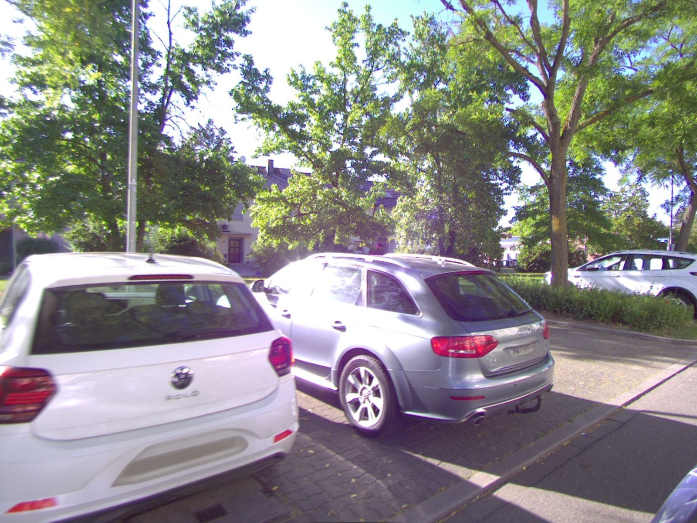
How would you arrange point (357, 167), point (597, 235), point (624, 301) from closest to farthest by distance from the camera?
1. point (624, 301)
2. point (357, 167)
3. point (597, 235)

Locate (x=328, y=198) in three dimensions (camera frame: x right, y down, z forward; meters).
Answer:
(-0.85, -2.61, 18.53)

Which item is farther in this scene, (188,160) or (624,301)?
(188,160)

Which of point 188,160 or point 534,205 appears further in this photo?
point 534,205

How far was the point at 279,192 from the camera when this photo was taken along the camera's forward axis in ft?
57.3

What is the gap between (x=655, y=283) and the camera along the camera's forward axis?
35.0 ft

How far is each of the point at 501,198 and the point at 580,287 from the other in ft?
47.2

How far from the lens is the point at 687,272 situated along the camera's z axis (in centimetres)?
1021

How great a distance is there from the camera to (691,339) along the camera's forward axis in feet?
25.4

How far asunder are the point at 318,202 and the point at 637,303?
48.0ft

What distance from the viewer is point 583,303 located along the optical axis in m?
9.55

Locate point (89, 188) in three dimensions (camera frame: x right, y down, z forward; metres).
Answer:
(-7.93, -2.16, 13.38)

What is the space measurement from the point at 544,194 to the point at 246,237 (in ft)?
79.3

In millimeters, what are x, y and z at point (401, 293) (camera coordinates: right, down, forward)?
(456, 266, 3717)

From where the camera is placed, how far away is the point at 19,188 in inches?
483

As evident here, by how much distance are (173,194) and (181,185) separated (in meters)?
1.03

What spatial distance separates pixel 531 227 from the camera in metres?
36.5

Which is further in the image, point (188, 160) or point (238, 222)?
point (238, 222)

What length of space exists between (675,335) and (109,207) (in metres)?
14.4

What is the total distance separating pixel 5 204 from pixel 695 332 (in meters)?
19.8

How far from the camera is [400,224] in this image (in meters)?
24.1

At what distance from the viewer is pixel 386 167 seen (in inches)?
688

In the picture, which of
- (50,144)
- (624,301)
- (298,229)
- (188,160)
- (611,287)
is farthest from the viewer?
(298,229)
